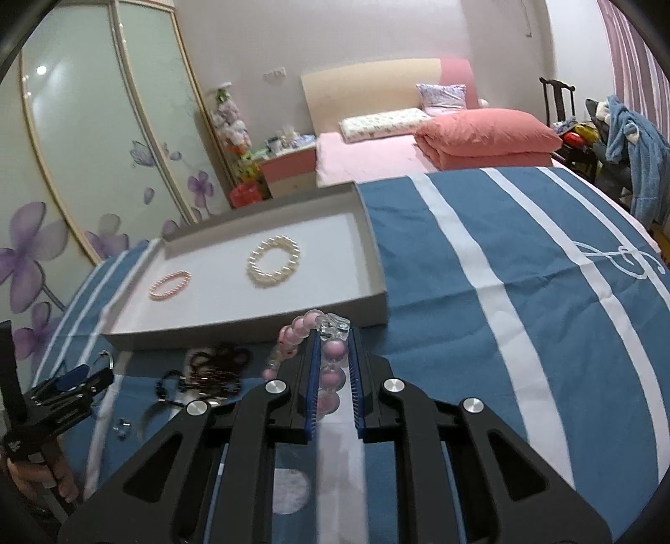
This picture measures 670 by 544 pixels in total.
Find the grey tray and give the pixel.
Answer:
(372,260)

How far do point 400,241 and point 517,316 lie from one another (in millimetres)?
141

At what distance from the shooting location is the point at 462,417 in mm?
61

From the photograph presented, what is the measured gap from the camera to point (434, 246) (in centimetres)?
24.6

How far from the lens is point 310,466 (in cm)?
12.5

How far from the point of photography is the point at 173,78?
4.188ft

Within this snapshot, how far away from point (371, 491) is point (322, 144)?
76.33 inches

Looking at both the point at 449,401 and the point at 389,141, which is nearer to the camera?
the point at 449,401

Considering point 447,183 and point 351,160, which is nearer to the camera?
point 447,183

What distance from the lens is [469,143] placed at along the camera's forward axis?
90.3cm

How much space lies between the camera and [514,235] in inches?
9.08

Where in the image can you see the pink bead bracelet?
(330, 364)

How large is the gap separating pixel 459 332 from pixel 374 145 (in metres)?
1.58

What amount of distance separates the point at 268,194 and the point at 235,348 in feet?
6.82

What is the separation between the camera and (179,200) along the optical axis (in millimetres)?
1443

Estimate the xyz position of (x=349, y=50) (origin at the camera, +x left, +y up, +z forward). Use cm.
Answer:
(-11.5, 180.1, 153.2)

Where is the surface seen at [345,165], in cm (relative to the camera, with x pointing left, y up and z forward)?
(-5.6, 58.3, 133.5)

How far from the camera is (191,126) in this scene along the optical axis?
158.2 cm

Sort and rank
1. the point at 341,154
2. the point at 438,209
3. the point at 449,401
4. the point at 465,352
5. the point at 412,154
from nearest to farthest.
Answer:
the point at 449,401
the point at 465,352
the point at 438,209
the point at 412,154
the point at 341,154
